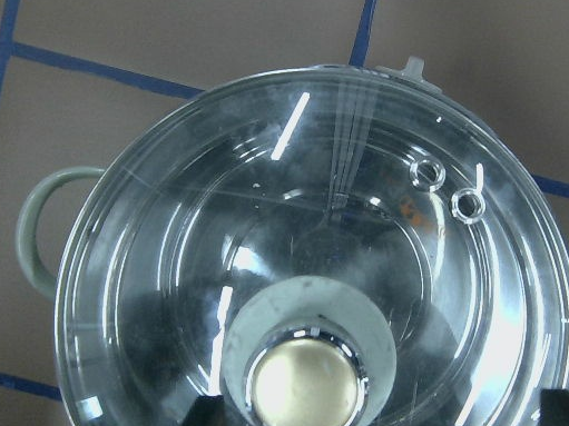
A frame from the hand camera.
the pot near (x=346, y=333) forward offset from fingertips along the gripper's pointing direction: 2.6 centimetres.
